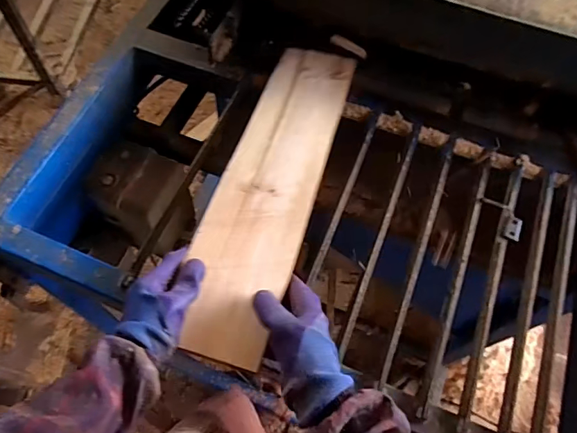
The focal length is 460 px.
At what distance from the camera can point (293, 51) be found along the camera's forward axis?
73.9cm

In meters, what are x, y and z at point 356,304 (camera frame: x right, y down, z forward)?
(0.084, 0.111, 0.579)

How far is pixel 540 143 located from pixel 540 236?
164 millimetres

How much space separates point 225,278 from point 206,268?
26 millimetres

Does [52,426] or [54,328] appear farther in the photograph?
[54,328]

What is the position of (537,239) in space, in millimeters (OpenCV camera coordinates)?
(335, 31, 638)

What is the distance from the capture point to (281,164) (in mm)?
603

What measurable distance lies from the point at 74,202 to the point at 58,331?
838mm

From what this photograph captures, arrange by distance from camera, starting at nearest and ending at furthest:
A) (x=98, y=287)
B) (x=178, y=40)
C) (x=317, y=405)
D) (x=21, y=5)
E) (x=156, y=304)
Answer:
(x=317, y=405)
(x=156, y=304)
(x=98, y=287)
(x=178, y=40)
(x=21, y=5)

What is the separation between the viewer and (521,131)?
0.726 metres

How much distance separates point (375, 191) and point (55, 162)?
50.1cm

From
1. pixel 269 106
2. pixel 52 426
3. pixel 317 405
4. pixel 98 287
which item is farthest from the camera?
pixel 269 106

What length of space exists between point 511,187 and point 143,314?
53.4 cm

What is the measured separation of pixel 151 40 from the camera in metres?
0.776

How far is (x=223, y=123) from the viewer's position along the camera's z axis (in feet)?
2.395

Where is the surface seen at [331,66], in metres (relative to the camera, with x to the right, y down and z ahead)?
(0.067, -0.235, 0.725)

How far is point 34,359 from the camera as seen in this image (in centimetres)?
134.7

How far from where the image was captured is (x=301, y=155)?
0.610 meters

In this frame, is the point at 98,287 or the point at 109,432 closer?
the point at 109,432

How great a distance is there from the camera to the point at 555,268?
2.052ft

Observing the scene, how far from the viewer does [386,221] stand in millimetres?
633

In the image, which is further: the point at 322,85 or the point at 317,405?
the point at 322,85

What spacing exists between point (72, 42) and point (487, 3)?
1.614 metres
